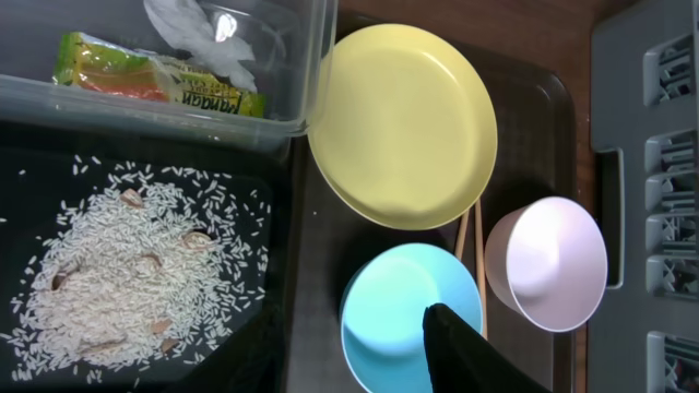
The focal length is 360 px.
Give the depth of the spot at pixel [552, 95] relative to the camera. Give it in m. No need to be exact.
0.39
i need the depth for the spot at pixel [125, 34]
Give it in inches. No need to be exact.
10
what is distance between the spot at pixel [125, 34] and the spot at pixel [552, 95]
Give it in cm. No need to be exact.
41
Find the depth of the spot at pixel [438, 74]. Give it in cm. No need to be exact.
34
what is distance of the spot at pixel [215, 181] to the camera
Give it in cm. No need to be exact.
27
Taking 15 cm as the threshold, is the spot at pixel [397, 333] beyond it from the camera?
Yes
